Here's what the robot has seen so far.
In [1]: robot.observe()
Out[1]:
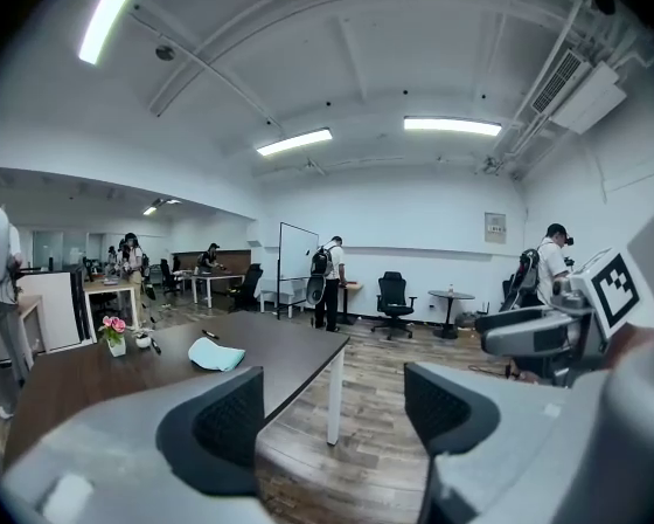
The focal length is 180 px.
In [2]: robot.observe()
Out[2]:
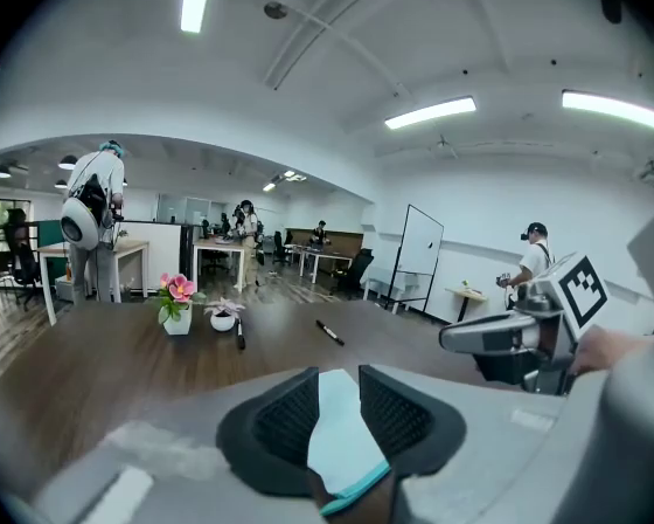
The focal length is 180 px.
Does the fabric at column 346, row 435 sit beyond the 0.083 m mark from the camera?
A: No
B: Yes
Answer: B
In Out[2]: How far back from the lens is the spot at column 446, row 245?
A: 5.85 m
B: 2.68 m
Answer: B
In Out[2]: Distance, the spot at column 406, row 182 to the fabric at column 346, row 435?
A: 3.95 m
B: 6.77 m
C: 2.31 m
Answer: A
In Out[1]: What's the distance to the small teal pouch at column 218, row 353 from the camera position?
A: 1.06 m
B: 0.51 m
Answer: B
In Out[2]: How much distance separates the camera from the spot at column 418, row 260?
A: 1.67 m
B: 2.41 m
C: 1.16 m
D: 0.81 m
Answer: B
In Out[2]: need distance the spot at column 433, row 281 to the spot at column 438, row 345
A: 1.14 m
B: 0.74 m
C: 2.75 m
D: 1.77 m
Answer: C
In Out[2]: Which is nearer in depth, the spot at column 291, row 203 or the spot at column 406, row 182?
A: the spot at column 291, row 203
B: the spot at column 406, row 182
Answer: B
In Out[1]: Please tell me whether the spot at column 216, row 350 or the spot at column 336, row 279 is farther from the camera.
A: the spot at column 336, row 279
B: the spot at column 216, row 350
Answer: A
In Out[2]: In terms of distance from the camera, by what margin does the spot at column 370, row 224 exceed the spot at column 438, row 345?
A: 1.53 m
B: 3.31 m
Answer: B
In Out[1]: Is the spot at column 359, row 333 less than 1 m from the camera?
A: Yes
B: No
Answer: B
